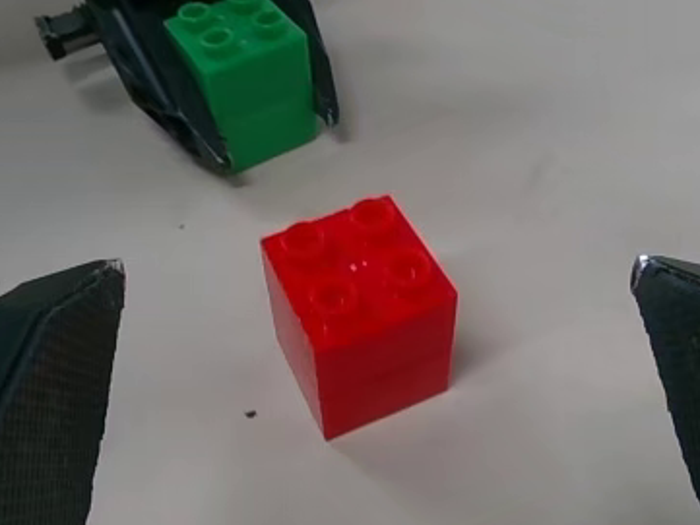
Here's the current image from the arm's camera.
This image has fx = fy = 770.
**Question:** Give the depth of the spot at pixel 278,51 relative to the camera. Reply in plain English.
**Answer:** Its depth is about 20.2 cm.

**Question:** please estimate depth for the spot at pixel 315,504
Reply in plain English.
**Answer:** The depth is 16.0 cm.

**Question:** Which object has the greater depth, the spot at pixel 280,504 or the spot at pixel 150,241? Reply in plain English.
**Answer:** It would be the spot at pixel 150,241.

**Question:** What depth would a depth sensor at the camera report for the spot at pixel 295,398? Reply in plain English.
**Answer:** Approximately 17.6 cm.

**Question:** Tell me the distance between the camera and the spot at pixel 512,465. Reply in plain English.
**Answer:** Its depth is about 16.2 cm.

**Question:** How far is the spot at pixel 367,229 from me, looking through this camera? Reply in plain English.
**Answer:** The spot at pixel 367,229 sits about 15.7 cm away.

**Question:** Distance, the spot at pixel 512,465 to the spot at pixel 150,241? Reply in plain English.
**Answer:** approx 10.9 cm

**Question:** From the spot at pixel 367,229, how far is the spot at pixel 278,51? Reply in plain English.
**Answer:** About 7.1 cm, straight-line.

